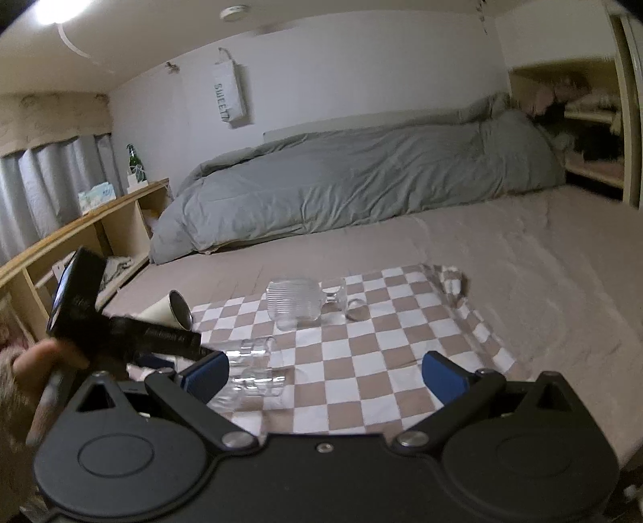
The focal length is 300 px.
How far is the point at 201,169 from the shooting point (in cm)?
128.1

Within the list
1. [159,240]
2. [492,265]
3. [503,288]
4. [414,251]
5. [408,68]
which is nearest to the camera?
[503,288]

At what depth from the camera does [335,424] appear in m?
0.31

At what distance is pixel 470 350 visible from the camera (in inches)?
14.14

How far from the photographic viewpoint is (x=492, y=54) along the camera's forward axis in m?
1.13

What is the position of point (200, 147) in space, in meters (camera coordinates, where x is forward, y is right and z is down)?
(1.349, -0.659, -0.680)

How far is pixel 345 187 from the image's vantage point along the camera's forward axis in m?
1.12

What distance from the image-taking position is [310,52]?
1.16 meters

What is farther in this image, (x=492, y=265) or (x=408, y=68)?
(x=408, y=68)

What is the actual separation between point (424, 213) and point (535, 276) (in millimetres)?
564

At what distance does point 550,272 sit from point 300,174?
951 millimetres

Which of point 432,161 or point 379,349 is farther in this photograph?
point 432,161

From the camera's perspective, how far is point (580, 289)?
0.48m

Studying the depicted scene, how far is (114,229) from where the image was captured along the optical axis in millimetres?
1150

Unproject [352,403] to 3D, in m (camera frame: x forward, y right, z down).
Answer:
(0.331, 0.029, 0.146)

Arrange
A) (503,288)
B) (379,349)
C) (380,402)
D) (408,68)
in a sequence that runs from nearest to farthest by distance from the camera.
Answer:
(380,402) → (379,349) → (503,288) → (408,68)

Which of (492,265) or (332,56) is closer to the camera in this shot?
(492,265)

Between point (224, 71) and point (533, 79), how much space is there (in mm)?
1708

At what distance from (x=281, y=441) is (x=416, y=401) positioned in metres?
0.30

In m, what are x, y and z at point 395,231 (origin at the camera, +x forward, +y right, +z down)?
(0.989, 0.229, -0.160)

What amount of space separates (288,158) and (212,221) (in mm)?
428

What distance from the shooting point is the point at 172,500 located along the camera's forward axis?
0.115 ft

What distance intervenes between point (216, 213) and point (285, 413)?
96.2 centimetres
